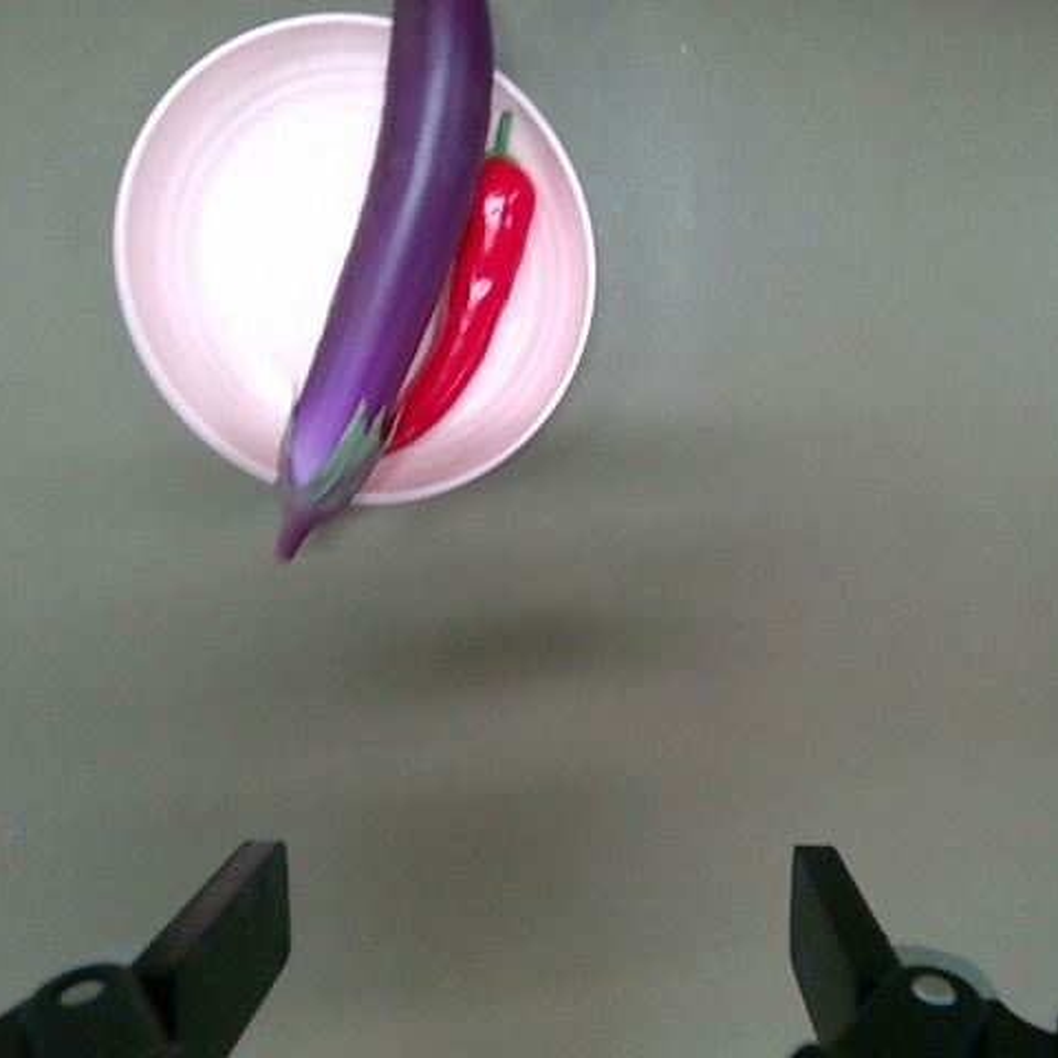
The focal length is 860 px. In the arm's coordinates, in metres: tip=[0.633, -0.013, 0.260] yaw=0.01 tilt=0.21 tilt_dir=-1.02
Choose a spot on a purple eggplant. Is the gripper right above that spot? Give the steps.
Purple eggplant: pixel (400, 263)
Going straight down, the gripper lands at: (517, 526)
Offset right in the image ≈ -0.041 m
Offset up in the image ≈ 0.121 m
Image right, in the arm's axes = (cos(yaw), sin(yaw)) = (cos(0.01), sin(0.01)) = (1.000, 0.010)
Image up, in the arm's axes = (-sin(yaw), cos(yaw)) = (-0.010, 1.000)
Move = offset right × image right + offset up × image up = -0.041 × (1.000, 0.010) + 0.121 × (-0.010, 1.000) = (-0.042, 0.121) m
New position = tip + move = (0.633, -0.013) + (-0.042, 0.121) = (0.591, 0.108) m
Length of the move = √((-0.042)² + 0.121²) = 0.128 m
Lined up (within 0.02 m)? 0.128 ≥ 0.02, so no
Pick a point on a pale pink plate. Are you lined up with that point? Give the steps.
Pale pink plate: pixel (241, 243)
Going straight down, the gripper lands at: (517, 526)
Offset right in the image ≈ -0.114 m
Offset up in the image ≈ 0.133 m
Image right, in the arm's axes = (cos(yaw), sin(yaw)) = (cos(0.01), sin(0.01)) = (1.000, 0.010)
Image up, in the arm's axes = (-sin(yaw), cos(yaw)) = (-0.010, 1.000)
Move = offset right × image right + offset up × image up = -0.114 × (1.000, 0.010) + 0.133 × (-0.010, 1.000) = (-0.115, 0.132) m
New position = tip + move = (0.633, -0.013) + (-0.115, 0.132) = (0.518, 0.119) m
Length of the move = √((-0.115)² + 0.132²) = 0.175 m
Lined up (within 0.02 m)? 0.175 ≥ 0.02, so no
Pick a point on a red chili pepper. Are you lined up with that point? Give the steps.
Red chili pepper: pixel (468, 303)
Going straight down, the gripper lands at: (517, 526)
Offset right in the image ≈ -0.017 m
Offset up in the image ≈ 0.106 m
Image right, in the arm's axes = (cos(yaw), sin(yaw)) = (cos(0.01), sin(0.01)) = (1.000, 0.010)
Image up, in the arm's axes = (-sin(yaw), cos(yaw)) = (-0.010, 1.000)
Move = offset right × image right + offset up × image up = -0.017 × (1.000, 0.010) + 0.106 × (-0.010, 1.000) = (-0.018, 0.106) m
New position = tip + move = (0.633, -0.013) + (-0.018, 0.106) = (0.615, 0.093) m
Length of the move = √((-0.018)² + 0.106²) = 0.108 m
Lined up (within 0.02 m)? 0.108 ≥ 0.02, so no
